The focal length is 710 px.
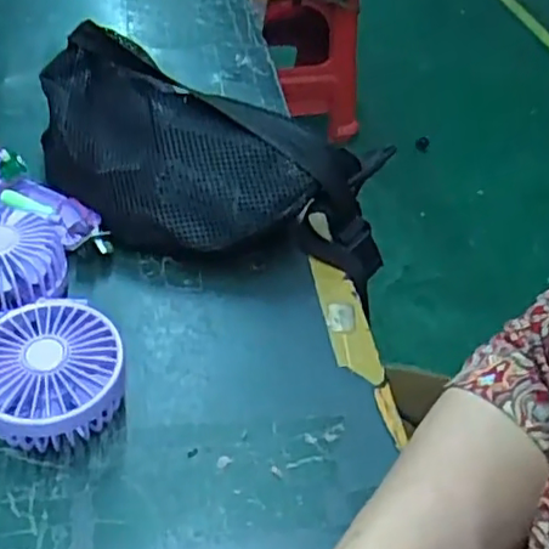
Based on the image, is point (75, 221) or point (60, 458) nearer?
point (60, 458)

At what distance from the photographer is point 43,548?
36.2cm

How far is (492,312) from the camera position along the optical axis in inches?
66.91

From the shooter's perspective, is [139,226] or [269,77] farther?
[269,77]

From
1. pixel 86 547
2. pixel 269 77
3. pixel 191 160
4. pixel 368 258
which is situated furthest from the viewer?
pixel 269 77

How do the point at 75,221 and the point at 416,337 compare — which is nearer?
the point at 75,221

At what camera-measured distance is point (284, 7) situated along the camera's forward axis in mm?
1888

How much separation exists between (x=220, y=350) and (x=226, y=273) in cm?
6.9

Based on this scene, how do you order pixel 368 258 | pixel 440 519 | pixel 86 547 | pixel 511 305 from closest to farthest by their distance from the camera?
pixel 440 519, pixel 86 547, pixel 368 258, pixel 511 305

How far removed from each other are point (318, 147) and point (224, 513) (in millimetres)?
265

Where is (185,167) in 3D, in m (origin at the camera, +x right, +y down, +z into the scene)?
(-0.064, -0.076, 0.496)

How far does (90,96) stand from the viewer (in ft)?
1.88

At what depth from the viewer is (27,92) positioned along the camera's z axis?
0.65 metres

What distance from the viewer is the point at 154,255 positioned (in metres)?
0.52

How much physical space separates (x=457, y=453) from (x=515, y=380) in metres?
0.05

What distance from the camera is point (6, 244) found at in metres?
0.45

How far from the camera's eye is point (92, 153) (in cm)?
52.6

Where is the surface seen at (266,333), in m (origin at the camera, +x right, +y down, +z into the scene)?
(-0.006, 0.040, 0.484)

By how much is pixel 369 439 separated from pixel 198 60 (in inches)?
18.35

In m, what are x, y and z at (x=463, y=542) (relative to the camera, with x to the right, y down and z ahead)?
(0.083, 0.119, 0.322)

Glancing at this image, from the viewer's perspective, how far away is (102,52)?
558 mm

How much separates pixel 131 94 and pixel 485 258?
4.602ft

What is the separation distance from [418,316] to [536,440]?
4.185 feet
